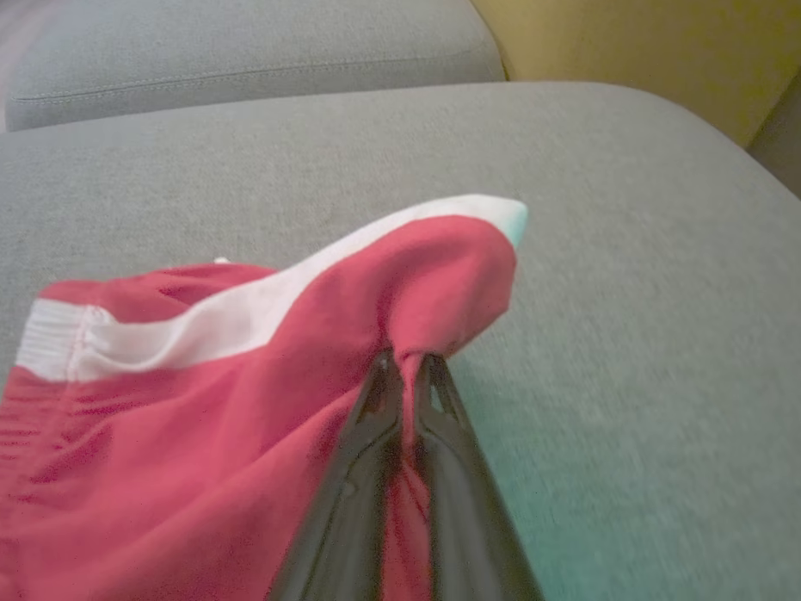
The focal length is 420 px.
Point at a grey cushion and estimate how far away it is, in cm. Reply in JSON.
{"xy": [150, 46], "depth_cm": 41.8}
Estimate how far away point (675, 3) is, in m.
0.369
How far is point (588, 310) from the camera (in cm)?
18.2
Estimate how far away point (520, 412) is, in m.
0.154
